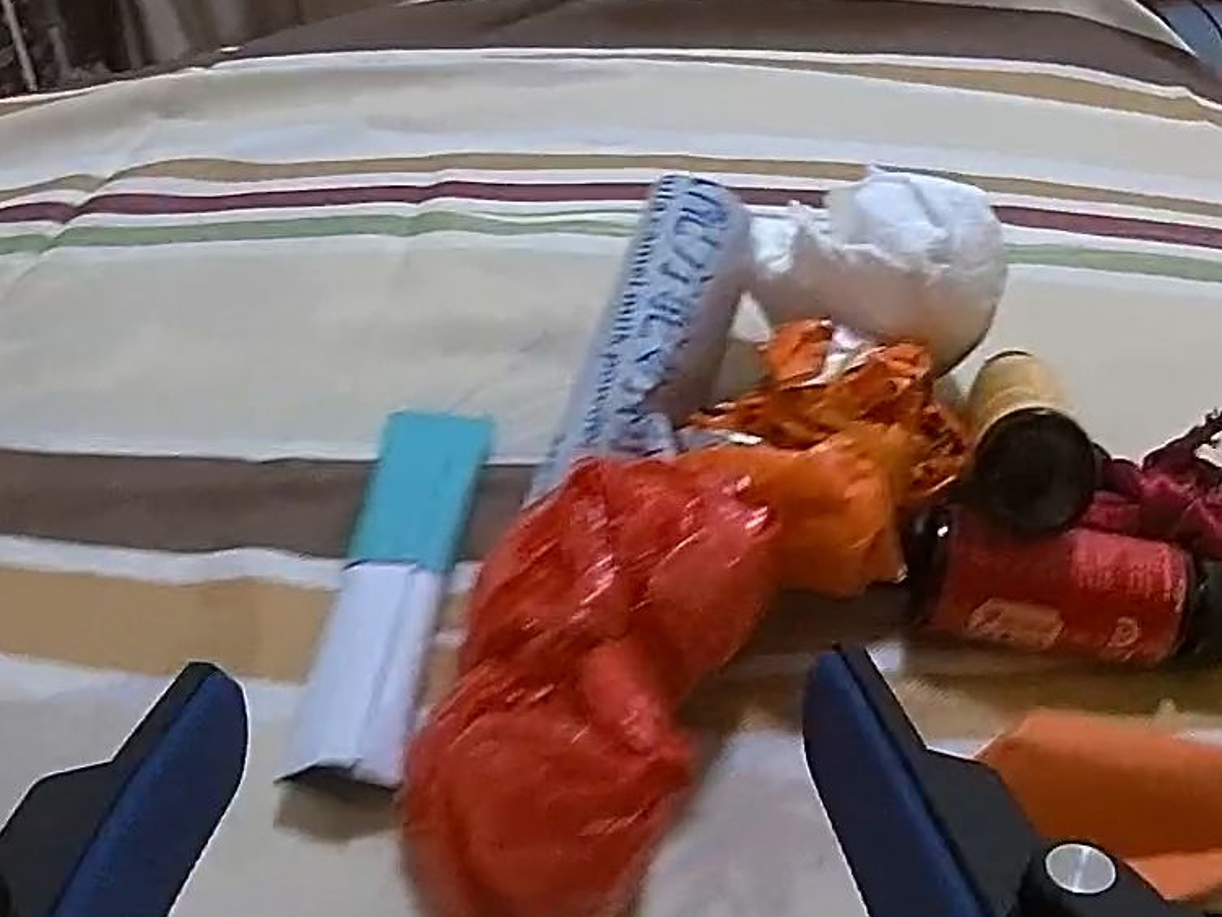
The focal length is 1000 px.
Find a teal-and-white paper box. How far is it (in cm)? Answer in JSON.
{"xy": [402, 576], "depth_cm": 18.3}
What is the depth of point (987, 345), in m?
0.238
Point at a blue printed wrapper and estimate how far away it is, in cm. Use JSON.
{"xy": [662, 316], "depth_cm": 19.3}
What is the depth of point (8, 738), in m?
0.169
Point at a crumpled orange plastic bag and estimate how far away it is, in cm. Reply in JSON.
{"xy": [590, 678], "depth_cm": 13.1}
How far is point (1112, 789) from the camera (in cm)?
12.8
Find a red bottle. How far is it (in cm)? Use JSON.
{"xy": [1058, 584], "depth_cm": 15.7}
